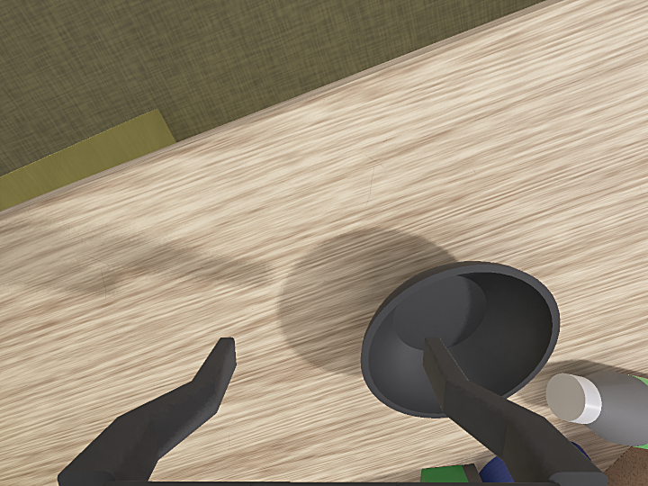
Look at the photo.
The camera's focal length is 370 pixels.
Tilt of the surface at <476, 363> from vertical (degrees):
40°
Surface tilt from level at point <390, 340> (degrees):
46°
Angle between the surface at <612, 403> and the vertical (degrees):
40°
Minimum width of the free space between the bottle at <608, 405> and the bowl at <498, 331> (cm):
5.2 cm
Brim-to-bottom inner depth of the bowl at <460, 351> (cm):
3.0 cm
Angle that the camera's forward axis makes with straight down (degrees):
28°
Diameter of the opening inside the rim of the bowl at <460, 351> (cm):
10.0 cm
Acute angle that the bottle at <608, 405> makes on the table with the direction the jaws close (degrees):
19°
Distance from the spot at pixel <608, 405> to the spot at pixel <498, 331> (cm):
9.2 cm
